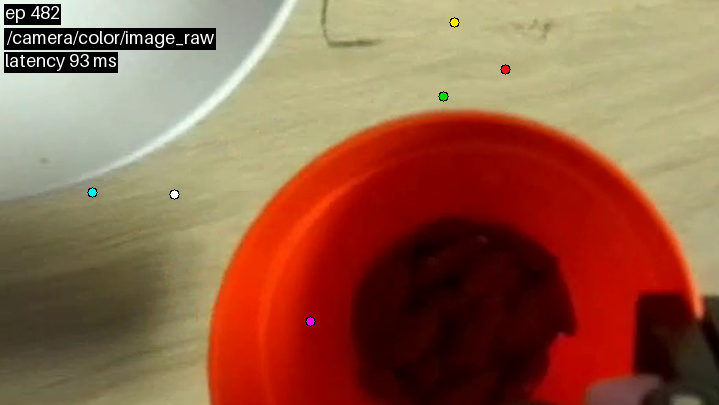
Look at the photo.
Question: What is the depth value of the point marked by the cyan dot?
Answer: 33.1 centimeters.

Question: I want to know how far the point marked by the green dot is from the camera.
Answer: 42.3 centimeters.

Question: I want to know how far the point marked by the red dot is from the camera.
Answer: 44.0 centimeters.

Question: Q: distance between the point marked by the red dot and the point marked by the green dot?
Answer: 3.6 centimeters.

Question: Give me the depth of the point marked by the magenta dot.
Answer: 19.4 centimeters.

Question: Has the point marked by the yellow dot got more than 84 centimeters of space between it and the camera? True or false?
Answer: False.

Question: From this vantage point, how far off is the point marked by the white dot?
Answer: 35.2 centimeters.

